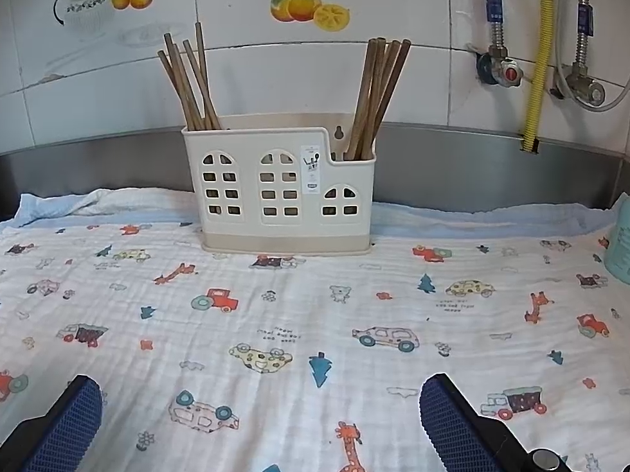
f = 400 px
Question: the cream plastic utensil holder at column 271, row 191 how wide
In cm, please.
Answer: It's about 18.7 centimeters across.

Question: Find the depth of the cream plastic utensil holder at column 271, row 191. In cm, please.
Answer: Close to 39.8 centimeters.

Question: Find the distance between the yellow hose at column 542, row 49 and the cream plastic utensil holder at column 271, row 191. In cm, please.
Answer: Best guess: 41.1 centimeters.

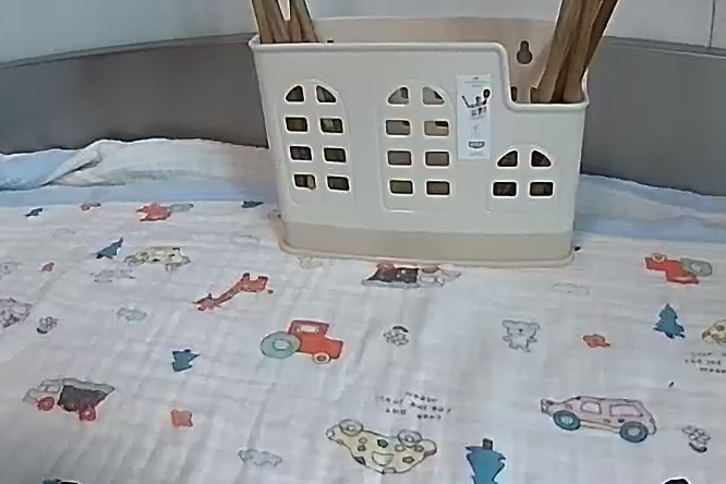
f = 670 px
Question: Find the depth of the cream plastic utensil holder at column 402, row 141. In cm, please.
Answer: Close to 37.9 centimeters.

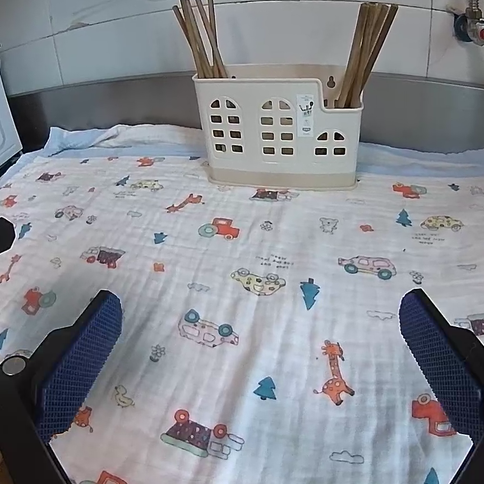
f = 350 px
Question: Find the depth of the cream plastic utensil holder at column 273, row 132. In cm, please.
Answer: Close to 39.2 centimeters.

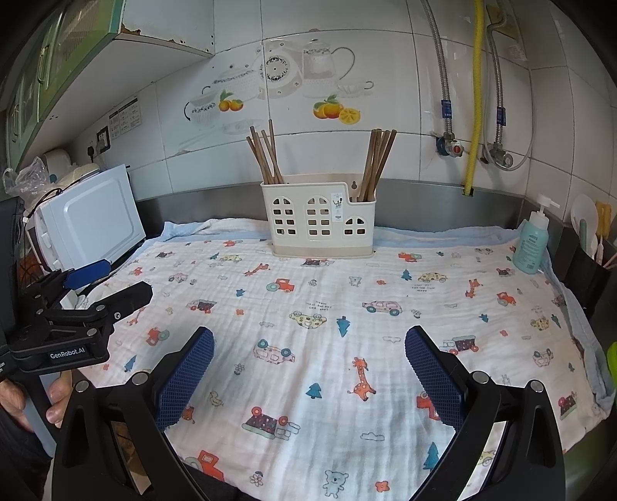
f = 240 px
Question: Find the depth of the cream plastic utensil holder at column 313, row 220. In cm, please.
Answer: Close to 40.1 centimeters.

